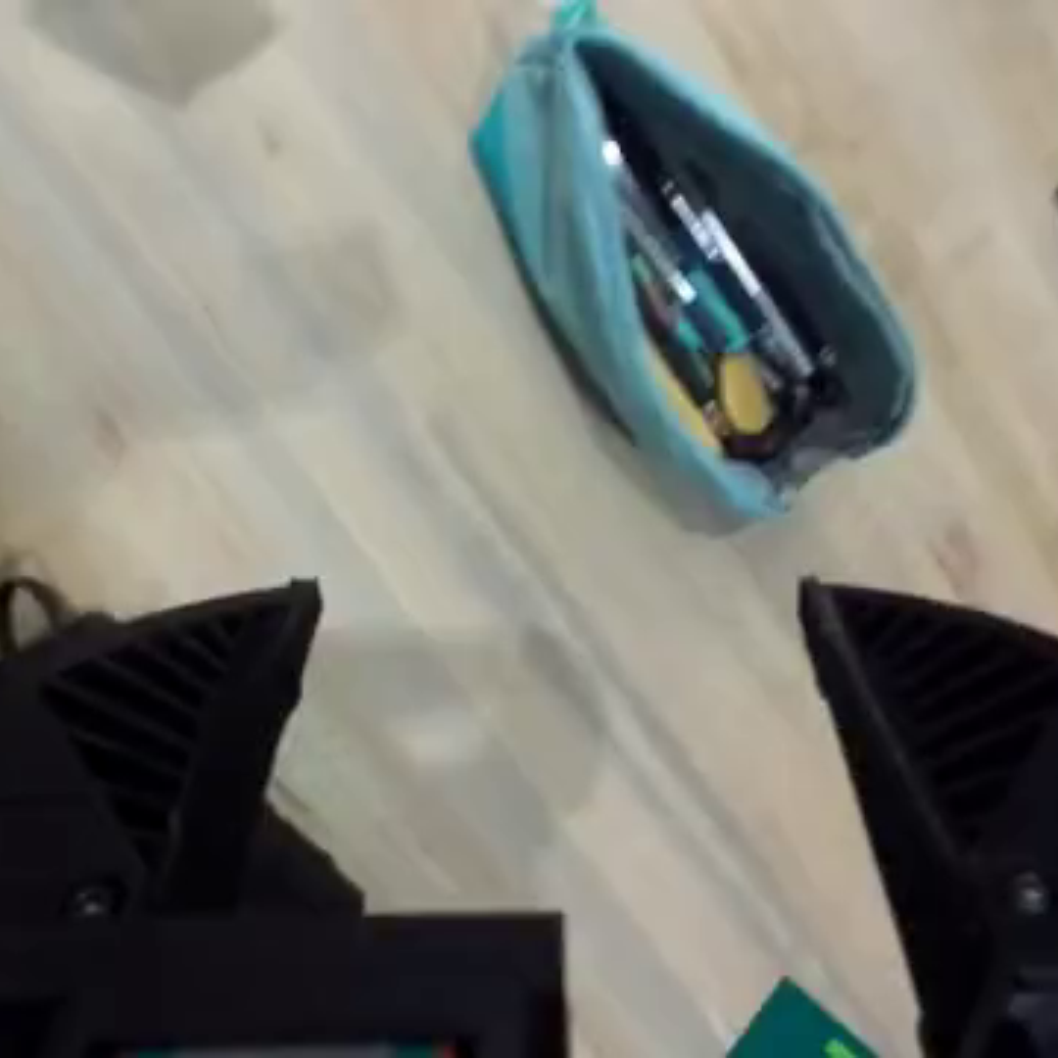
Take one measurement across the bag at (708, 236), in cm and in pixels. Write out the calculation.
True size ≈ 12.2 cm
Edge pixels: (558, 340), (800, 173)
Size in pixels = √((800 − 558)² + (340 − 173)²) = 294 px
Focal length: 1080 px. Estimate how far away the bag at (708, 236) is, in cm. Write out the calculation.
Distance = focal length × true size / size in pixels = 1080 × 12.2 / 294 = 44.8 cm
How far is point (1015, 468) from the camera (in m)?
0.58
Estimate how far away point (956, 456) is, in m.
0.57
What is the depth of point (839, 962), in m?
0.55
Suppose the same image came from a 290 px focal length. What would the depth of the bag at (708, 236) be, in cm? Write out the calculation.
Distance = focal length × true size / size in pixels = 290 × 12.2 / 294 = 12.0 cm
